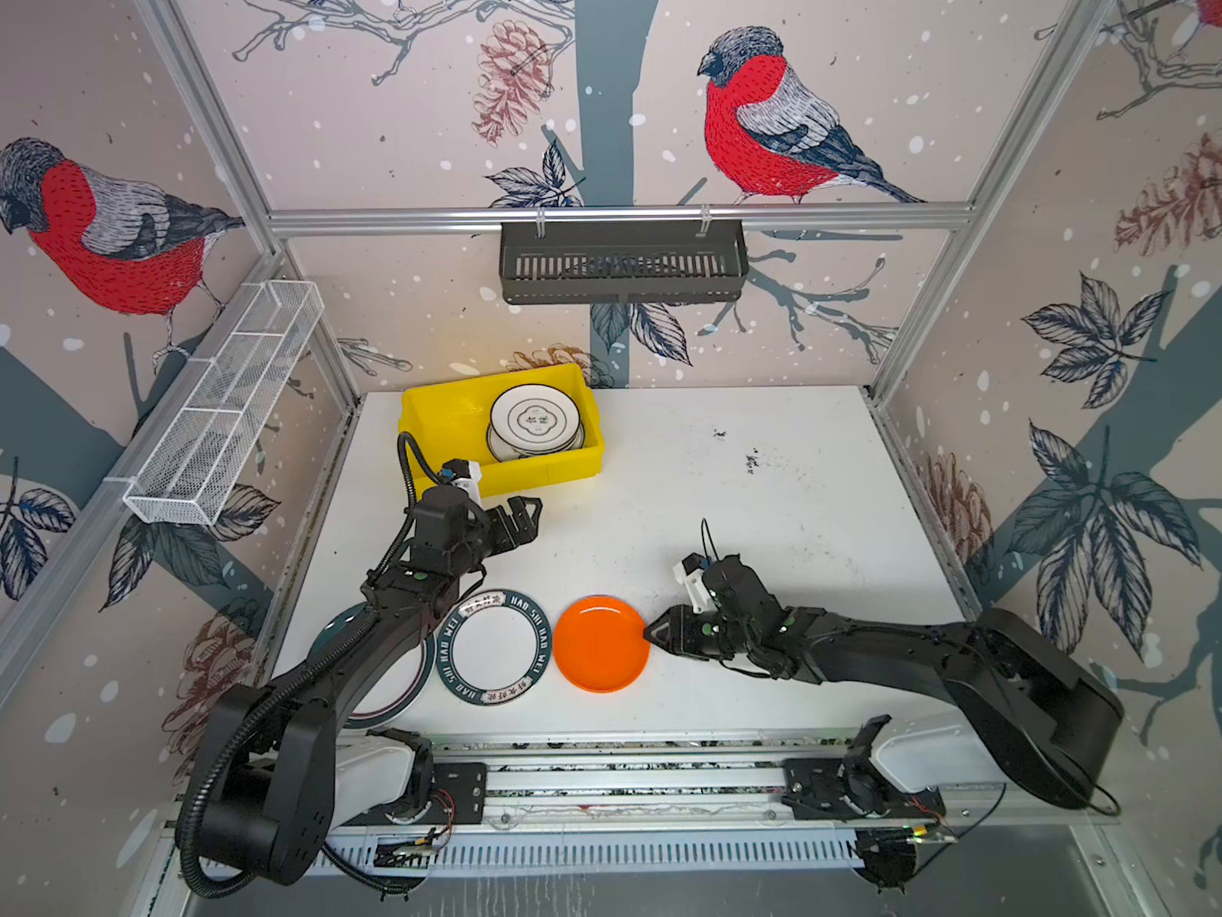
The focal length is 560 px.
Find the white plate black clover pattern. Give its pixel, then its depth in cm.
(531, 416), 112.9 cm
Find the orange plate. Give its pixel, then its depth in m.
(596, 648), 0.867 m
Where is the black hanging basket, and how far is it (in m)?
(622, 263), 1.087 m
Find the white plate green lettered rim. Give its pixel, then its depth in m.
(496, 636), 0.890 m
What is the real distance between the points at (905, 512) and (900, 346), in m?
0.36
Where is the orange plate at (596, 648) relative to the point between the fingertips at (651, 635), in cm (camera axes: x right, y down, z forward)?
-8.4, 2.2, 0.6
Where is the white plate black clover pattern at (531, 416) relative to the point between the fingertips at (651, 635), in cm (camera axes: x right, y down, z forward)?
-21.3, -35.1, 26.9
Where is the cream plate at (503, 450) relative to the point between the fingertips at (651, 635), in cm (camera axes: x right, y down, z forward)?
-26.5, -28.3, 24.6
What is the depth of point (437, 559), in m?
0.67
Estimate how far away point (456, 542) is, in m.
0.69
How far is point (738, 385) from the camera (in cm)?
129.3
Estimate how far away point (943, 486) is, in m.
1.07
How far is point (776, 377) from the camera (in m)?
1.27
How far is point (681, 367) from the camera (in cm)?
125.6
